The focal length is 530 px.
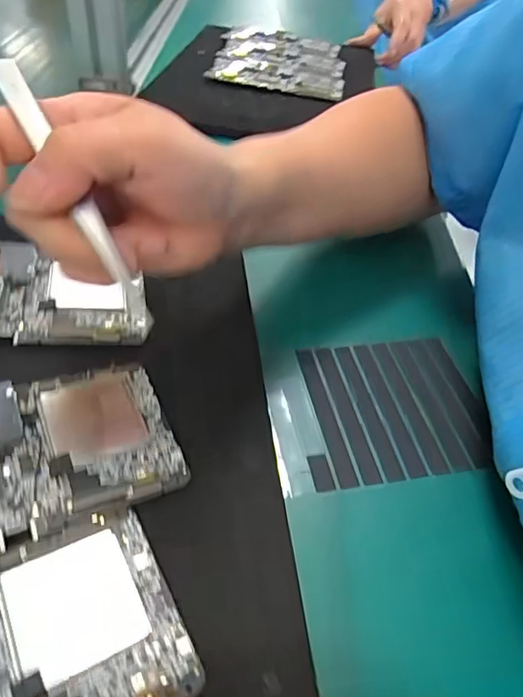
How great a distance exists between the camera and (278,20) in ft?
3.362

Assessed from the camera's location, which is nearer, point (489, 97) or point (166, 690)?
point (166, 690)

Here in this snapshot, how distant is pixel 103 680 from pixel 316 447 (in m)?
0.135

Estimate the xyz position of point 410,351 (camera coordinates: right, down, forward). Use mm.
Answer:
(91, 0, 326)

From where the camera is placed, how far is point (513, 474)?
21.3cm

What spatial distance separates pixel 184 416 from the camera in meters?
0.269

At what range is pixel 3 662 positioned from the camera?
17.7 centimetres

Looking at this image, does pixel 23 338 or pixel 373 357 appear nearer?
pixel 23 338

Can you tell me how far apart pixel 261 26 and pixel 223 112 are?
62.5 centimetres

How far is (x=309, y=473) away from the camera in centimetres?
26.5

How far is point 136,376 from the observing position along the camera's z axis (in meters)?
0.268

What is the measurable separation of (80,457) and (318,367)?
141 mm

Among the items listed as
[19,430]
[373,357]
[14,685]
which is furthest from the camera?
[373,357]

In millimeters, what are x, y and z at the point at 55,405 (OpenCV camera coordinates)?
(-94, 25, 246)

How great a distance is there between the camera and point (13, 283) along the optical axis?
0.951 ft

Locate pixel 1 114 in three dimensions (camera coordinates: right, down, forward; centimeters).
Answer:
(-10.3, -9.3, 20.3)

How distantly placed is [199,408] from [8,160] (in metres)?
0.142

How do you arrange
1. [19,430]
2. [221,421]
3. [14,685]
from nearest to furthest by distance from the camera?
[14,685]
[19,430]
[221,421]

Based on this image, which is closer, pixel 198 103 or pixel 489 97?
pixel 489 97

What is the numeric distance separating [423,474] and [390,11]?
65.0 cm

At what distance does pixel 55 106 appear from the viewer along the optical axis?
0.672ft

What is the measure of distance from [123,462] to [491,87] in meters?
0.268

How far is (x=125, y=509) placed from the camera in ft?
0.730
